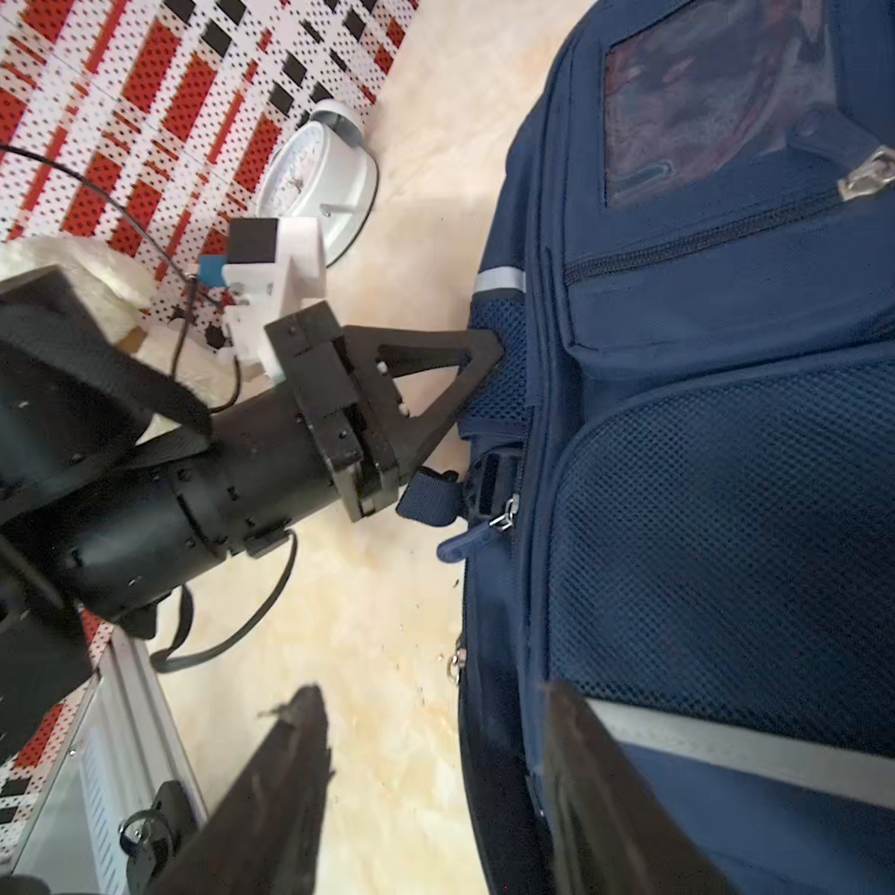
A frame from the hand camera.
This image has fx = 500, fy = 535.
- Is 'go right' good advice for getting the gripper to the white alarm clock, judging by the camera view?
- no
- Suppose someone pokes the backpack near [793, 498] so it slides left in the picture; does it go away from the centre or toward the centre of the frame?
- toward the centre
